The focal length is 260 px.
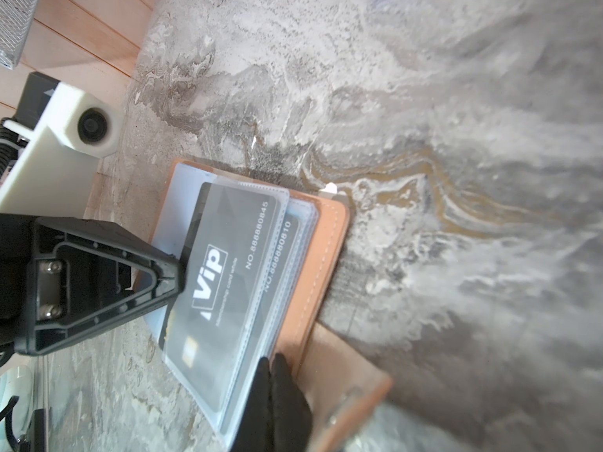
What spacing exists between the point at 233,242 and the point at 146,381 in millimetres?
124

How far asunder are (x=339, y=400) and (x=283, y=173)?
0.287 ft

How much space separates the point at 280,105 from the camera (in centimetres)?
13.8

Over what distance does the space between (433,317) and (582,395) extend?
2.7 centimetres

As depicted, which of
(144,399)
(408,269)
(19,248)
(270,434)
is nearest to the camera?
(270,434)

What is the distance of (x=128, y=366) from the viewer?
0.185 m

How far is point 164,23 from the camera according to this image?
344 mm

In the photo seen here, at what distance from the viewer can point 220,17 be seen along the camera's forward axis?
218 millimetres

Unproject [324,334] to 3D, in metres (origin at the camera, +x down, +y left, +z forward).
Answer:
(0.035, -0.007, 0.093)

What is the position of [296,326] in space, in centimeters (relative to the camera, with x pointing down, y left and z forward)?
(3.3, 0.3, 9.4)

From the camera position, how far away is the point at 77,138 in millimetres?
136

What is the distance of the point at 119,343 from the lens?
8.07 inches

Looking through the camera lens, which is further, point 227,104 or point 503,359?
point 227,104

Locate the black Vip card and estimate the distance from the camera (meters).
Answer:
(222, 275), 0.116 meters

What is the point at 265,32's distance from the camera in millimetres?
164

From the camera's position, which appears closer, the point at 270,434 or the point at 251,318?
the point at 270,434

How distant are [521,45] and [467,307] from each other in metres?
0.068

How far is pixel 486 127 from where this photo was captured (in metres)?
0.079
